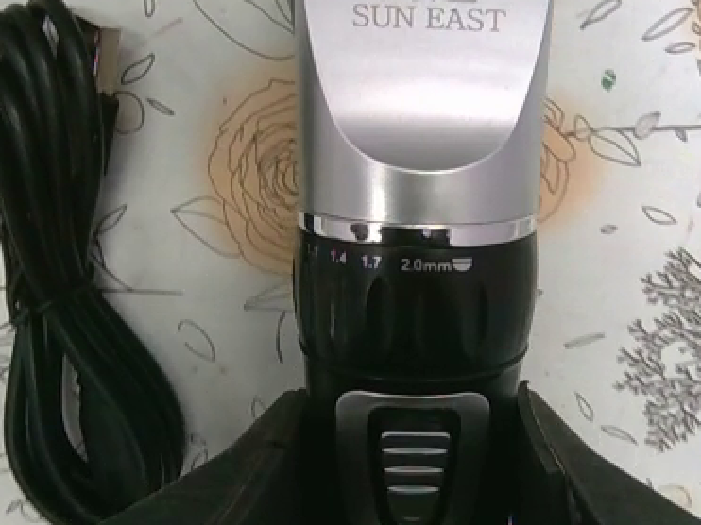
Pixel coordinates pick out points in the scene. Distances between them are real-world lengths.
Q1. Distance between the spot at column 25, row 406 and the spot at column 70, row 221 please
A1. Roughly 1.7in.

Q2. Tell me which of the spot at column 25, row 406 and the spot at column 295, row 269 sits nearer to the lens.
A2. The spot at column 295, row 269 is nearer the lens.

Q3. Work out how far the spot at column 70, row 221 is from the camera's viewpoint.
A3. I'd estimate 5.5in.

Q4. Report the depth value at the spot at column 138, row 325.
A4. 6.5in from the camera.

Q5. Tell me which of the spot at column 237, row 335 and the spot at column 528, row 418 is more distant from the lens.
A5. The spot at column 237, row 335.

